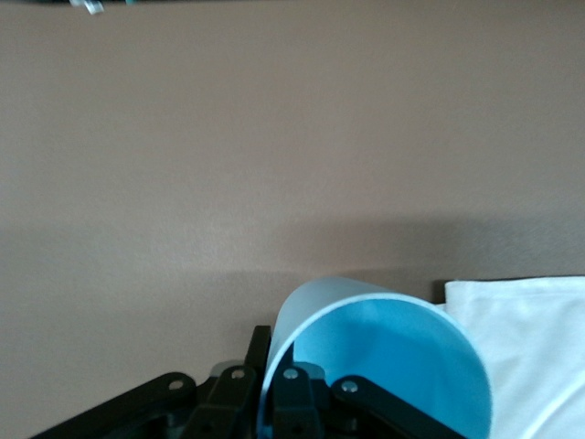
<question>How far would I have to move to get from the point at <192, 133> to the cup located at <393, 353> in a straight line?</question>
<answer>Measured point to point, the point at <192, 133> and the cup located at <393, 353> are 18.6 cm apart.</answer>
<question>In this image, is the point at <405, 386> over 10 cm away from the camera?</question>
<answer>yep</answer>
<question>Taking depth into account, what's the distance between the point at <22, 56> and the point at <45, 133>?</question>
<answer>The 3D distance between the point at <22, 56> and the point at <45, 133> comes to 6.0 cm.</answer>
